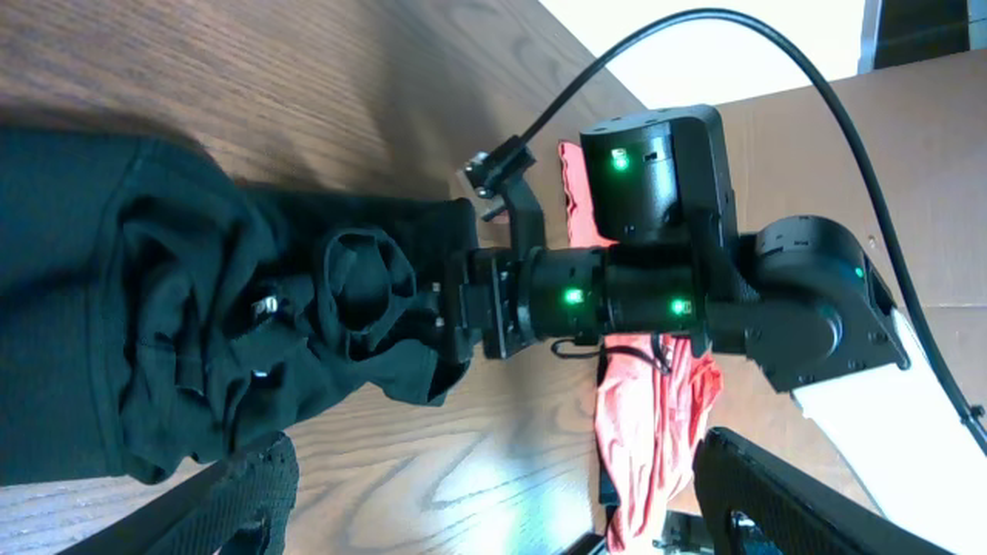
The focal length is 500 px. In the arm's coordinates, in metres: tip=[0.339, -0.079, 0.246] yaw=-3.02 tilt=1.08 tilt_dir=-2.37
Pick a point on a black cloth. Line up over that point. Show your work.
Black cloth: pixel (213, 301)
Spot straight below the gripper: (62, 379)
Error right in the image ≈ 0.058 m
Error up in the image ≈ 0.038 m
Image right, in the arm's axes = (cos(yaw), sin(yaw)) = (cos(-3.02), sin(-3.02)) = (-0.993, -0.121)
Image up, in the arm's axes = (-sin(yaw), cos(yaw)) = (0.121, -0.993)
Move = error right × image right + error up × image up = 0.058 × (-0.993, -0.121) + 0.038 × (0.121, -0.993) = (-0.053, -0.045) m
Goal = tip + move = (0.339, -0.079) + (-0.053, -0.045) = (0.286, -0.124) m
Length of the move = √((-0.053)² + (-0.045)²) = 0.070 m
Lined up before moving (within 0.02 m)? 0.070 ≥ 0.02, so no
